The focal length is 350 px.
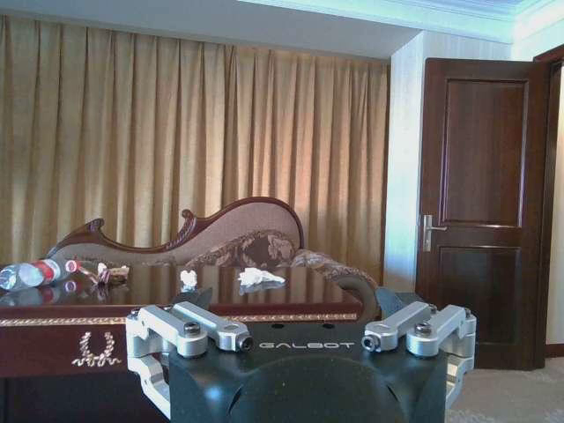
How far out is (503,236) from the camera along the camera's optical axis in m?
2.21

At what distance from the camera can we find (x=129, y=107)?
2.72 meters

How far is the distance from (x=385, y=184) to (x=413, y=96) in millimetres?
976

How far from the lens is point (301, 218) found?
3041 mm

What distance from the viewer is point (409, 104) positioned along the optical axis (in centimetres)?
244.0

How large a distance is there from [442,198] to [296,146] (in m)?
1.32

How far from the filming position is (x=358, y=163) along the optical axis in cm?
314.8

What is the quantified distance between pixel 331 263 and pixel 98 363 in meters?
1.27

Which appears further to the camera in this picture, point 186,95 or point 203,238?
point 186,95

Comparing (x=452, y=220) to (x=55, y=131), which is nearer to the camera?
(x=452, y=220)

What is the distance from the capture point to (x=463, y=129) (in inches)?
86.97

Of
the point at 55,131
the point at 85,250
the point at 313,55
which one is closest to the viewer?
the point at 85,250

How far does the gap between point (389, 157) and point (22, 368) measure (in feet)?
8.41

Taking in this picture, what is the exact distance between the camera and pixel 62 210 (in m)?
2.65

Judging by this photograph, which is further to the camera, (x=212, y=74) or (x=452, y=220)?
(x=212, y=74)

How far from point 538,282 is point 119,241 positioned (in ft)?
9.80

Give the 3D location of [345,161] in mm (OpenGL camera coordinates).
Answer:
(607, 467, -3105)

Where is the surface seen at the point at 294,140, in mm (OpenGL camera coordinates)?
(145, 646, -3054)

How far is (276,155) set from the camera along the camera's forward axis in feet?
9.88

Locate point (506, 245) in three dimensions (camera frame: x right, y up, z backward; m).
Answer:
(1.473, -0.207, -2.213)

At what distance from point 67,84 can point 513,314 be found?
358.8 cm

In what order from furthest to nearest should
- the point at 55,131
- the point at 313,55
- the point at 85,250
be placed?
1. the point at 313,55
2. the point at 55,131
3. the point at 85,250

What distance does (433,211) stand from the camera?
2228 millimetres
